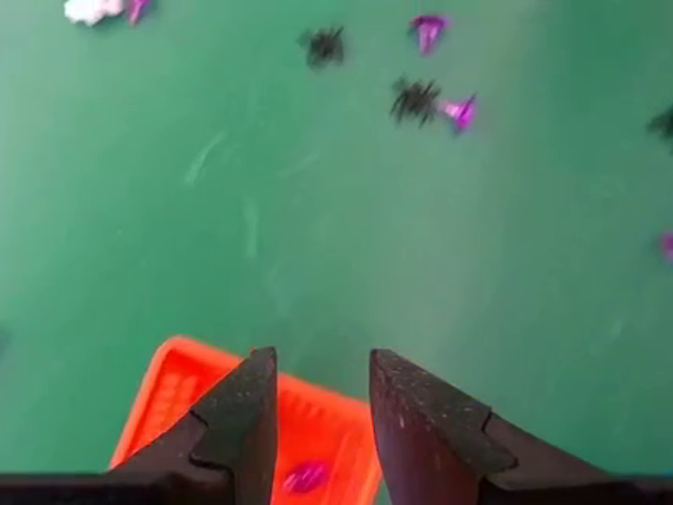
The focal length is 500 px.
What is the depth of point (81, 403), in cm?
28.9
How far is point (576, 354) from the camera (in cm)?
27.3
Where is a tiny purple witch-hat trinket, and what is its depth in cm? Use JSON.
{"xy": [423, 25], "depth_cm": 31.8}
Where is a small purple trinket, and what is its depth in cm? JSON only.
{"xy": [307, 476], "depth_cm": 26.7}
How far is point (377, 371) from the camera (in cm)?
9.8
